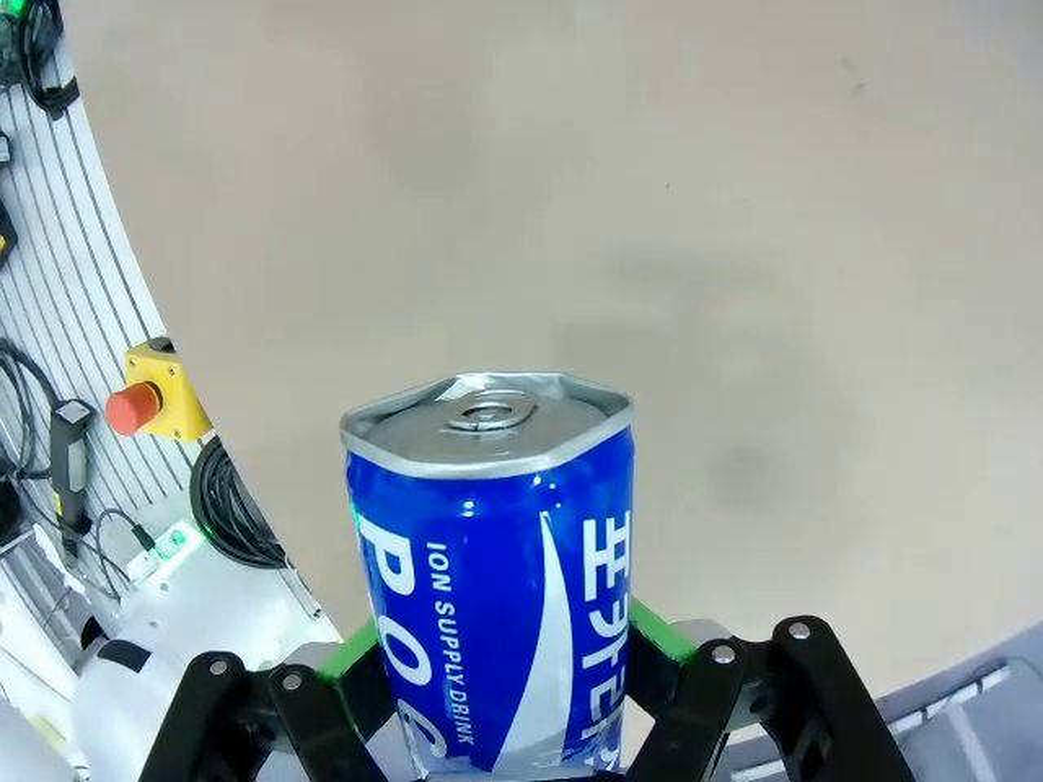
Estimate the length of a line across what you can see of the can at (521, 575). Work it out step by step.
Real size: about 4.5 cm
Endpoints: (365, 575), (629, 575)
Size in the image = 629 - 365 = 264 px
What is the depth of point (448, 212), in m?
0.278
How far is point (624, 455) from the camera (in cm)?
9.1
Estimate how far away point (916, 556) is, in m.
0.313
